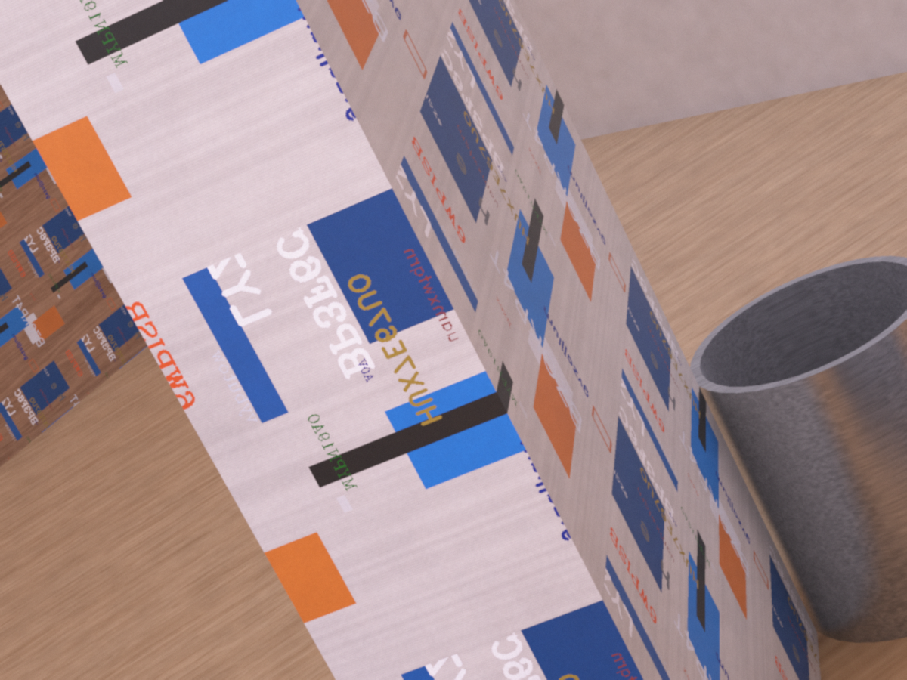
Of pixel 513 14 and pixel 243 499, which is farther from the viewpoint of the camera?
pixel 513 14

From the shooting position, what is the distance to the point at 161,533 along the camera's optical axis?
11.455 ft

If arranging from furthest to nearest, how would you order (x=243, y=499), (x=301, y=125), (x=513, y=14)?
(x=513, y=14), (x=243, y=499), (x=301, y=125)

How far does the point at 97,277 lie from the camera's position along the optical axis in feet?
14.20

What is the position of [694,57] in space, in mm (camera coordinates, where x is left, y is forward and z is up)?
(-406, 4044, 478)

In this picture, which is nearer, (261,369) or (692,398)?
(261,369)

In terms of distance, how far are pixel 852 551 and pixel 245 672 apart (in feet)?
7.67

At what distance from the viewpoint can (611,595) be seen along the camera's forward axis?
0.47m

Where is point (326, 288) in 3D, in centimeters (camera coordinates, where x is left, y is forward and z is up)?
(2.3, 43.9, 0.9)

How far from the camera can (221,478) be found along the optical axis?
11.750 ft

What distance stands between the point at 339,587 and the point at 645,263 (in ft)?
10.26

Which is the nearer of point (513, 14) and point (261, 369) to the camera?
point (261, 369)

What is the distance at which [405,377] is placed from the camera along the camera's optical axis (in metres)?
0.44

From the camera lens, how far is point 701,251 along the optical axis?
11.509 feet

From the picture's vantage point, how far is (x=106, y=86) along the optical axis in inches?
16.84

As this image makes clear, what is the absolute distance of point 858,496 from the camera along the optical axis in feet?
2.08

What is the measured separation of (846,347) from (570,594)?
25.1 cm

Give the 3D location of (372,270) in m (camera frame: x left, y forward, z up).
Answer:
(0.015, 0.437, 0.013)

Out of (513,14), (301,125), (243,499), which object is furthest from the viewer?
(513,14)

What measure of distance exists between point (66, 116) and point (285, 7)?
46 mm

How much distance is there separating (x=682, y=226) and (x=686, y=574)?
312.4 cm

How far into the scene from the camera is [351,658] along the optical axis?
18.49 inches

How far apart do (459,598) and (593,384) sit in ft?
0.26
